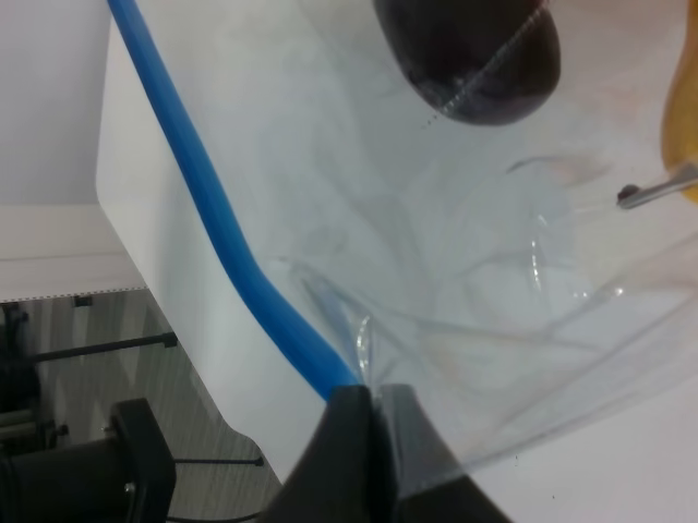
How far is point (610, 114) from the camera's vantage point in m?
0.263

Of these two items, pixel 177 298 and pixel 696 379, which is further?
pixel 177 298

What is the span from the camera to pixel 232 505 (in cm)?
212.5

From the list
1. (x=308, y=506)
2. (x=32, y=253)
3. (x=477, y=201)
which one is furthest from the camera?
(x=32, y=253)

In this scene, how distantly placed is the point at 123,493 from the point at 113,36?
0.463 m

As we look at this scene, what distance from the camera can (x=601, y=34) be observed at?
258 millimetres

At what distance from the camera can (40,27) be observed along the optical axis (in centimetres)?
68.2

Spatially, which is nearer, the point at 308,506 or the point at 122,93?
the point at 308,506

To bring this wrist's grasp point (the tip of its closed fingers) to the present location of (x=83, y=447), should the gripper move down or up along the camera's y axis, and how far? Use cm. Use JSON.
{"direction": "down", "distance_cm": 12.7}

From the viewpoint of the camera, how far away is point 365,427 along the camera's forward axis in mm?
99

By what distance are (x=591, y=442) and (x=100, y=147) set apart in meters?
0.666

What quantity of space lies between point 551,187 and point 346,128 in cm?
15.8

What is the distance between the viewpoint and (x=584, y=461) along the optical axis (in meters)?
0.273

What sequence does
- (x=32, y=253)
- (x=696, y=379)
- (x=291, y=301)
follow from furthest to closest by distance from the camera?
(x=32, y=253) → (x=291, y=301) → (x=696, y=379)

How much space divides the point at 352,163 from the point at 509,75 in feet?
0.446

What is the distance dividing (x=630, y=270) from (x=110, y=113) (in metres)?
0.628

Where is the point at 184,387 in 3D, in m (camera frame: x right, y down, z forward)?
(-0.601, 0.451, 2.450)

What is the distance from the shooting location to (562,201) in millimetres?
283

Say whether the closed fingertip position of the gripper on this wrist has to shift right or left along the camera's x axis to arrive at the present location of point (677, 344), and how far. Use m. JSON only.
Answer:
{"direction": "right", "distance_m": 0.116}

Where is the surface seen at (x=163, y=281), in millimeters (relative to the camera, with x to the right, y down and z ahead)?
(-179, 15, 642)

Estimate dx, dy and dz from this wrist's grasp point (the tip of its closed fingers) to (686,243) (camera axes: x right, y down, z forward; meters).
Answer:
(0.118, -0.039, 0.119)

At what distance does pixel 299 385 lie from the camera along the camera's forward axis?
451 mm

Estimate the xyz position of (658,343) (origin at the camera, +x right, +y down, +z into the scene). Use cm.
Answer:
(11.7, 2.9, 25.0)

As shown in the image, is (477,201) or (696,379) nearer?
(696,379)

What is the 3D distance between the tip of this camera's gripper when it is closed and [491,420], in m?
0.210

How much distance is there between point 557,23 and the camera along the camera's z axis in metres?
0.269

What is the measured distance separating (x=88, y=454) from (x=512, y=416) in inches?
15.88
